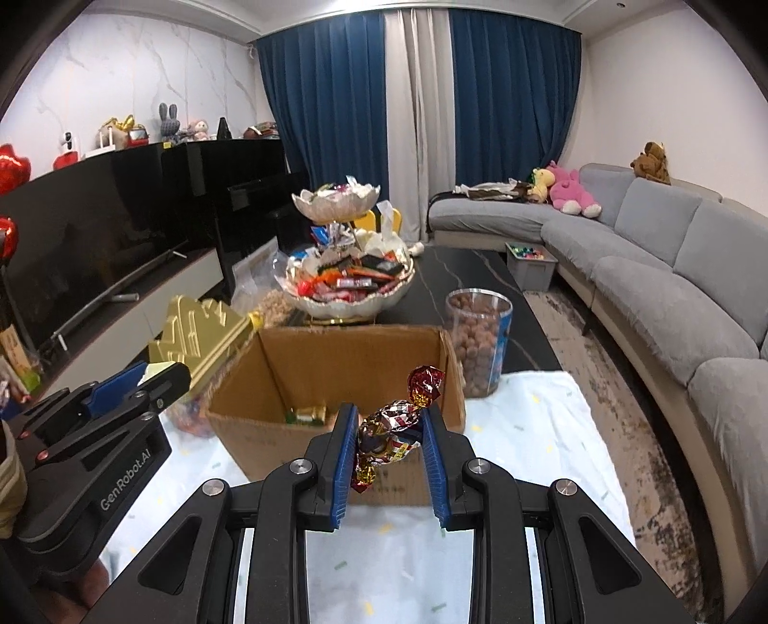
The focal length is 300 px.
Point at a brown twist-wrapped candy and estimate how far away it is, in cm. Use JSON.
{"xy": [390, 432], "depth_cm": 10.6}
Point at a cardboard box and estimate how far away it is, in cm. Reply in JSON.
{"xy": [286, 367], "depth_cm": 37.2}
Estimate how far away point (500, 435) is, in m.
0.367
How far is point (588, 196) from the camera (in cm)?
168.8
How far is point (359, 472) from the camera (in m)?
0.108
